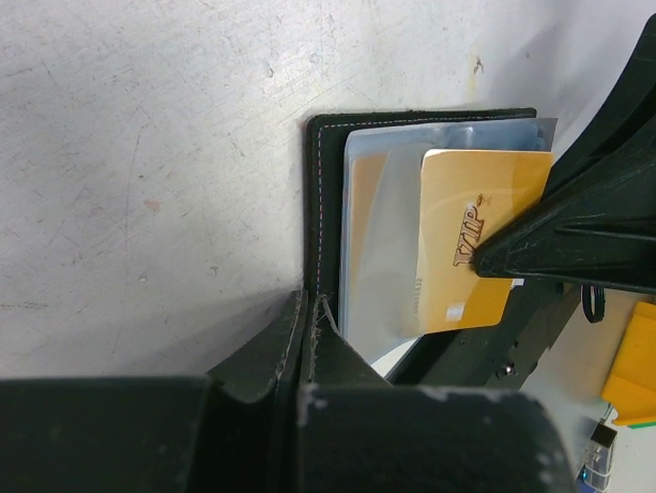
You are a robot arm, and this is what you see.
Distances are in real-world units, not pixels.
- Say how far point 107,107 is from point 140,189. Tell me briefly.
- Point 107,107 and point 140,189 are 2.0 centimeters apart.
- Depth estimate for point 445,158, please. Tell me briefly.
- The depth of point 445,158 is 16.0 centimeters.
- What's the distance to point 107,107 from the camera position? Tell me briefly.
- The distance between the lens and point 107,107 is 9.6 centimeters.
